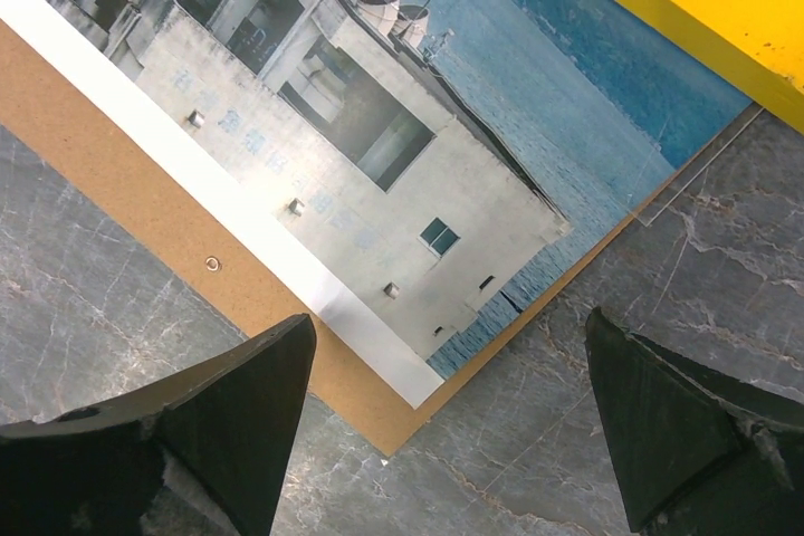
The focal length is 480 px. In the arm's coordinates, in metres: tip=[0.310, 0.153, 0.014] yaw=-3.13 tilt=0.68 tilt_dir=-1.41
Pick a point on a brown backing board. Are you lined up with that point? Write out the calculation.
Brown backing board: pixel (32, 101)
Going straight down, the gripper lands at: (449, 320)
Error right in the picture ≈ -0.137 m
Error up in the picture ≈ 0.069 m
Picture right, in the arm's axes = (cos(yaw), sin(yaw)) = (cos(-3.13), sin(-3.13)) = (-1.000, -0.012)
Picture up, in the arm's axes = (-sin(yaw), cos(yaw)) = (0.012, -1.000)
Move = error right * picture right + error up * picture up = -0.137 * (-1.000, -0.012) + 0.069 * (0.012, -1.000) = (0.138, -0.067) m
Goal = tip + move = (0.310, 0.153) + (0.138, -0.067) = (0.448, 0.086) m
Distance to move = sqrt(0.138^2 + (-0.067)^2) = 0.153 m
Lined up (within 0.02 m)? 0.153 >= 0.02, so no
